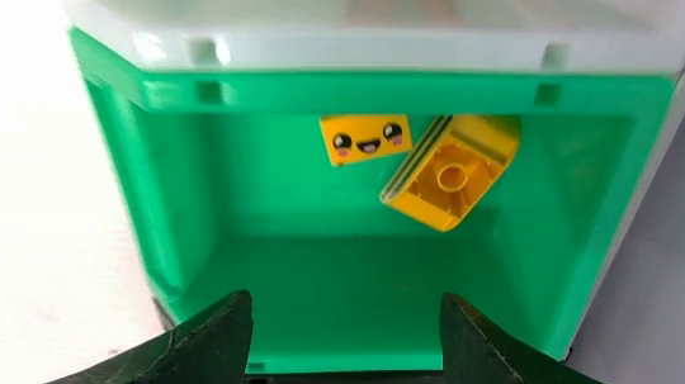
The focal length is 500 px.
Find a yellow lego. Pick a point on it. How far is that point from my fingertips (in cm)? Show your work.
Where the fingertips would meet: at (343, 302), depth ≈ 14.9 cm
Yellow lego: at (466, 151), depth ≈ 20.2 cm
Ahead = object depth - fingertip depth = 20.2 - 14.9 = 5.3 cm
Right of the fingertips ≈ 4.8 cm
Down from the fingertips ≈ -5.5 cm
Total distance = sqrt(ahead^2 + right^2 + down^2) = sqrt(5.3^2 + 4.8^2 + (-5.5)^2) = 9.0 cm
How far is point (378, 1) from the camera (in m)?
0.146
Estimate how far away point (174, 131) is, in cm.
18.7
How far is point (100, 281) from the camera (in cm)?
27.1
